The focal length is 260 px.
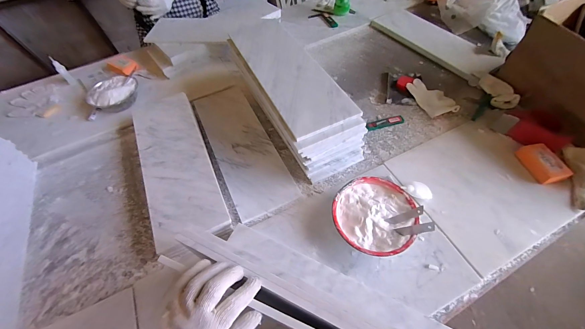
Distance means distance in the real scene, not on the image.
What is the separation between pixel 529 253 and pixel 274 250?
0.51m

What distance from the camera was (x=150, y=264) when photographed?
55.8cm

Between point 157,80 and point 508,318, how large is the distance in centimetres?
170.5

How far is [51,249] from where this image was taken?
0.60 metres

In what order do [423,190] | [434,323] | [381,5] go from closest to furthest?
[434,323] → [423,190] → [381,5]

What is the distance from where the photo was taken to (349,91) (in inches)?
33.47

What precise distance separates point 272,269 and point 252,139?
44.4 centimetres

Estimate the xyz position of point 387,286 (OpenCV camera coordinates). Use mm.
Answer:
(181, 235, 500)

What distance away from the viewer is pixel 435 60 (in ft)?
3.00

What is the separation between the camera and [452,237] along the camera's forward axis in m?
0.55

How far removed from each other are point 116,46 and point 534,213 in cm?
238.0

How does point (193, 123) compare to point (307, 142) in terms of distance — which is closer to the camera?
point (307, 142)

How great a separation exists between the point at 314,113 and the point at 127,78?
0.68m

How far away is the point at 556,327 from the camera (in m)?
1.08

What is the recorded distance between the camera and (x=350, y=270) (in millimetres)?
515

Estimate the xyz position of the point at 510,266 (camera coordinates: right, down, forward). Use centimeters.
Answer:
(43.2, 20.2, 51.8)

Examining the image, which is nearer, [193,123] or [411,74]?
[193,123]

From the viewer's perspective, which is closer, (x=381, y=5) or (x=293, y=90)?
(x=293, y=90)

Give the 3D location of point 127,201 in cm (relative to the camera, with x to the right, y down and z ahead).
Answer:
(-41.2, 9.1, 64.9)

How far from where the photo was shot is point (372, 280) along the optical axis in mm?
508

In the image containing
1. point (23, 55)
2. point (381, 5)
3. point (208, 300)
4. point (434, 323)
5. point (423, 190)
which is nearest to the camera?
point (208, 300)

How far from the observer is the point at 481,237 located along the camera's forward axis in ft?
1.80

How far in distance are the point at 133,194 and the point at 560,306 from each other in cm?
171.2
